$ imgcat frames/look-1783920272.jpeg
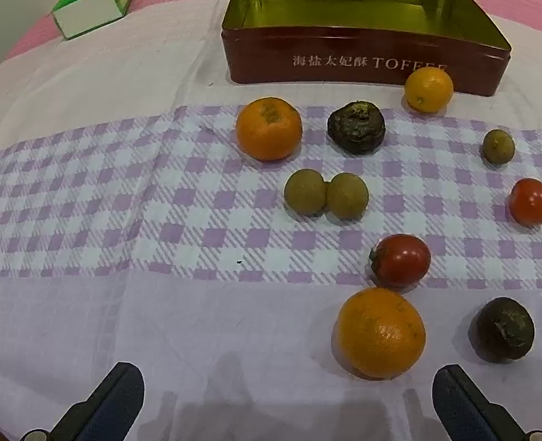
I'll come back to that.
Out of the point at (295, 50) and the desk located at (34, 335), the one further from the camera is the point at (295, 50).
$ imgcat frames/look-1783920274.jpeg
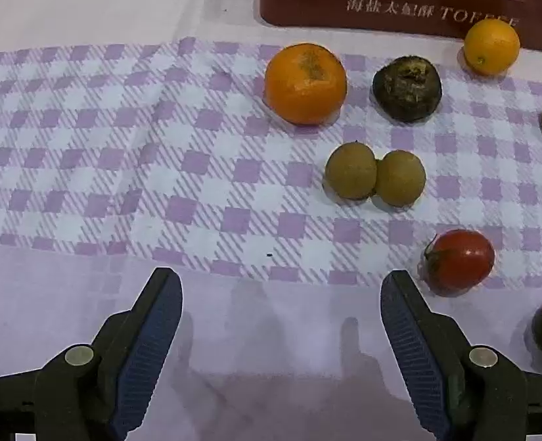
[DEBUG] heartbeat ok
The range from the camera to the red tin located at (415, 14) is 9in.
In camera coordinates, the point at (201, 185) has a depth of 8in.
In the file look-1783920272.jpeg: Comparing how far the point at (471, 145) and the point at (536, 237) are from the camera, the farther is the point at (471, 145).
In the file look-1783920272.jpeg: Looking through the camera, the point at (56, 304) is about 7in away.
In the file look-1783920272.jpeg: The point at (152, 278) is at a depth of 7in.
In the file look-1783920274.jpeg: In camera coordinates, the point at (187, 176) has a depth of 8in.
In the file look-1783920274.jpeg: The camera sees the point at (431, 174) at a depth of 8in.
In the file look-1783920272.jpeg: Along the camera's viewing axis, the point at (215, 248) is 8in out.
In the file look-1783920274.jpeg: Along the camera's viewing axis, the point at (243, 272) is 7in out.
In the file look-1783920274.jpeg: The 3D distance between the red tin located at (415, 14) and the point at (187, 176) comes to 7in.
